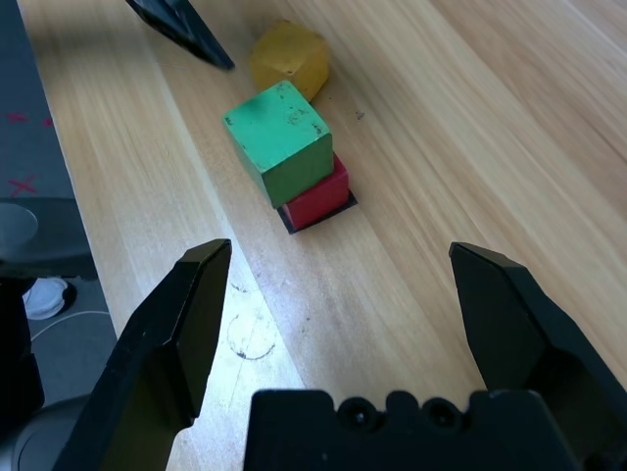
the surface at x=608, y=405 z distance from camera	7 centimetres
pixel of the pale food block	no pale food block in view
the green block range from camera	19 centimetres
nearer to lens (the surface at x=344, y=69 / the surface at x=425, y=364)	the surface at x=425, y=364
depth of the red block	23 centimetres
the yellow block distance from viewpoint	26 centimetres
